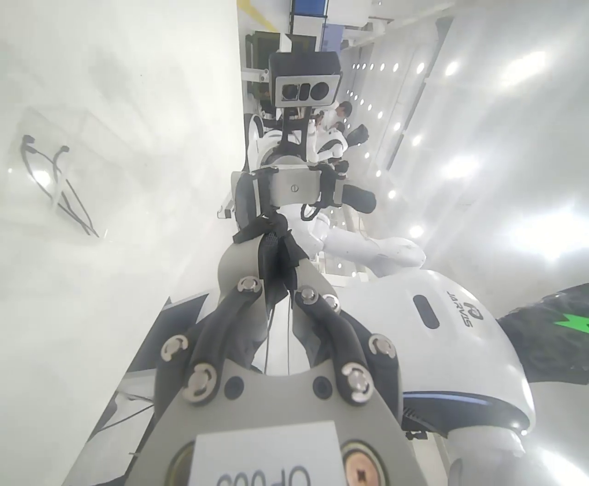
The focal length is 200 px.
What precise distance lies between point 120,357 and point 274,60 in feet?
1.27

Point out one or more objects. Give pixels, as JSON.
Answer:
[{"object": "zip tie", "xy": [288, 336]}]

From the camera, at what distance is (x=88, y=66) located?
191mm

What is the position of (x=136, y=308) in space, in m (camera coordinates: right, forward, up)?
(-0.207, 0.288, -0.094)

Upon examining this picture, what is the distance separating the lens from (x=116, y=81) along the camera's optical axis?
0.22m

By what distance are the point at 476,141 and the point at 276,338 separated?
5.04 meters

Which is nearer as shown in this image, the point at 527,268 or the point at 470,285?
the point at 527,268

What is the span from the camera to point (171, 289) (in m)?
0.37

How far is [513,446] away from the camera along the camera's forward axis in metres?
0.30

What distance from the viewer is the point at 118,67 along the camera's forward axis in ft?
0.72

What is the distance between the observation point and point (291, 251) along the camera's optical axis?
4.66 inches

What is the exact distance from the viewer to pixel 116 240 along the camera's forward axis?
0.798 feet

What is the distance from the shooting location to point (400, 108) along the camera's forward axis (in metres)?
5.17

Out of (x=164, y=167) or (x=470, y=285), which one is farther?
(x=470, y=285)

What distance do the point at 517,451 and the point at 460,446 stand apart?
69 millimetres

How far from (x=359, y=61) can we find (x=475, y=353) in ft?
24.25

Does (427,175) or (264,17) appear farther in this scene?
(427,175)

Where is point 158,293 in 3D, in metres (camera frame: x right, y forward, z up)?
(-0.203, 0.334, -0.085)
